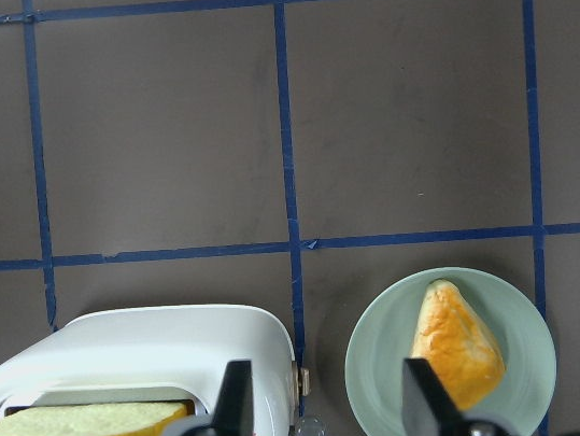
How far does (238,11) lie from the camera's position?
1.549ft

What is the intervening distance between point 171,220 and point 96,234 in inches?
3.01

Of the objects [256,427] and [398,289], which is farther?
[398,289]

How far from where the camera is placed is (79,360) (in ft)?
1.149

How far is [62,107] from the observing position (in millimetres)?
484

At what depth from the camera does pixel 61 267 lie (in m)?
0.499

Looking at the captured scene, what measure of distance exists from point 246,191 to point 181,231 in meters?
0.076

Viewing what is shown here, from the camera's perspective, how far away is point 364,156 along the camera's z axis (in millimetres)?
482

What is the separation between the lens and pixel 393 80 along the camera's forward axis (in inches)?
18.68

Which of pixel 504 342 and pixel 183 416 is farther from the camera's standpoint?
pixel 504 342

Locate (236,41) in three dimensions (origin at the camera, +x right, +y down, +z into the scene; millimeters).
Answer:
(-52, -170, 475)

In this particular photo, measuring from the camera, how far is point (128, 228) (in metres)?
0.493

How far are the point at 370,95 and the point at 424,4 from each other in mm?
99

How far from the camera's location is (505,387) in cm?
49.0

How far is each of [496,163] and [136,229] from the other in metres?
0.358

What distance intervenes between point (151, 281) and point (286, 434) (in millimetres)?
218

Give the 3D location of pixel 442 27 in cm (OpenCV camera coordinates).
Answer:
(14.6, -18.2, 46.9)

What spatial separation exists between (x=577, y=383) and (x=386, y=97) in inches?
13.45

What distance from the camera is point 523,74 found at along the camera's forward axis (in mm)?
471

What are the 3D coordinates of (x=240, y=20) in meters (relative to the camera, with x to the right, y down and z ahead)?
(-0.048, -0.189, 0.473)
